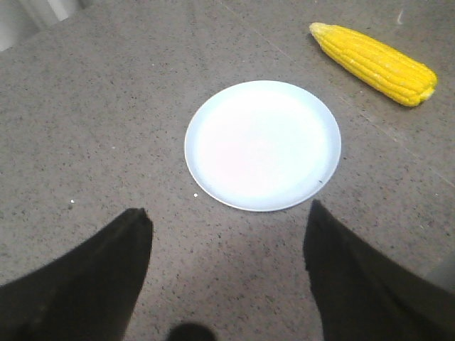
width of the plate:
181 millimeters.
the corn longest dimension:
181 millimeters.
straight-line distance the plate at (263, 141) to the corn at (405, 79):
178 millimeters.
